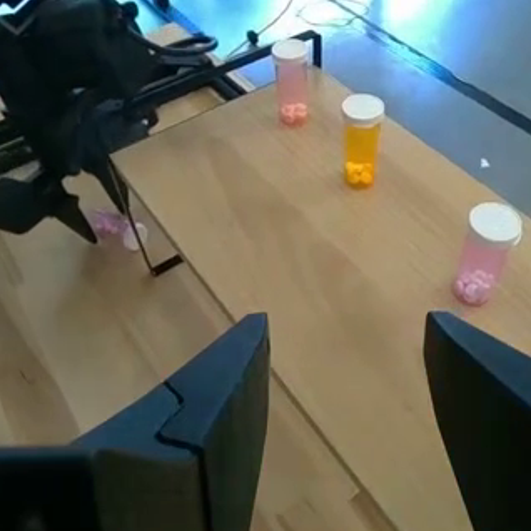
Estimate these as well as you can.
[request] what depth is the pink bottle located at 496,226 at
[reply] Close to 272 mm.
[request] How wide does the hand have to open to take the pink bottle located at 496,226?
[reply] About 22 mm across.
